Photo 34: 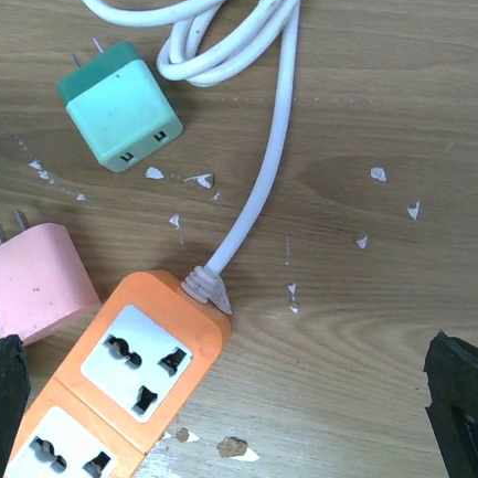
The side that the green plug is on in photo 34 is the left.
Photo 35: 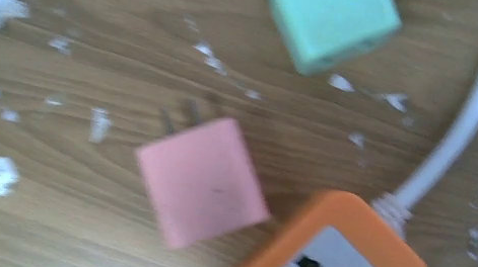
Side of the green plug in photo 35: right.
